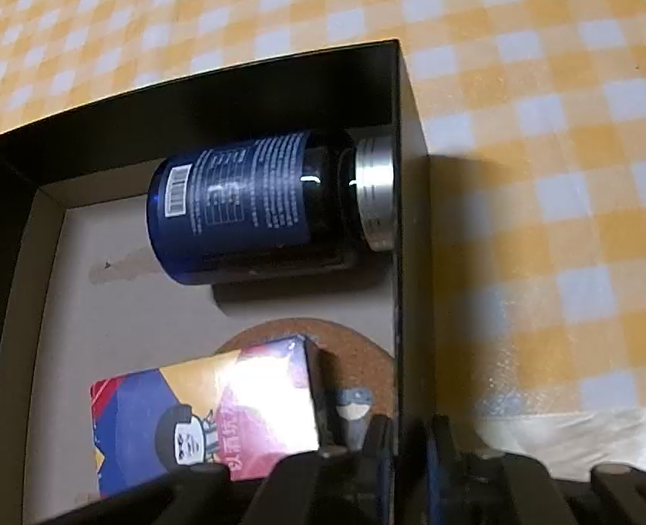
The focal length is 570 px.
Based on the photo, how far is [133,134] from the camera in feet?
0.751

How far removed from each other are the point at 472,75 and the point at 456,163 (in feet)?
0.151

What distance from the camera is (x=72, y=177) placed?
10.17 inches

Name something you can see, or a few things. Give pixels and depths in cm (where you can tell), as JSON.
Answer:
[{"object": "black box", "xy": [411, 212]}, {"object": "blue bottle", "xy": [263, 212], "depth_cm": 18.8}, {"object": "cork coaster", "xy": [358, 358], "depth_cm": 19.9}, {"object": "colourful card box", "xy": [204, 417], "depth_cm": 18.6}]

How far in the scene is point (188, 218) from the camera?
195 mm

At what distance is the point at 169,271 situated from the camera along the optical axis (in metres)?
0.210

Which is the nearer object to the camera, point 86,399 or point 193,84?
point 193,84

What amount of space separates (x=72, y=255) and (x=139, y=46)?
0.138 metres

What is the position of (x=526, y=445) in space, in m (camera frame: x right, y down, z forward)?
(0.066, 0.061, 0.175)

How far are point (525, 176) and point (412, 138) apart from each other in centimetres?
5.9

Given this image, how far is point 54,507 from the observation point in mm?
223

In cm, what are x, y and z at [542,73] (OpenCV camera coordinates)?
(9.2, -8.3, 22.6)

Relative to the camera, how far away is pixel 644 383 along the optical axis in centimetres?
16.9

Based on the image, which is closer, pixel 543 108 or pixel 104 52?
pixel 543 108

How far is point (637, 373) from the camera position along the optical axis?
17.2cm

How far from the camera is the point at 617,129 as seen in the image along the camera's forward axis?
205 mm

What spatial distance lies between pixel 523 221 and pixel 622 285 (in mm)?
45

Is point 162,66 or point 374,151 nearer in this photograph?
point 374,151
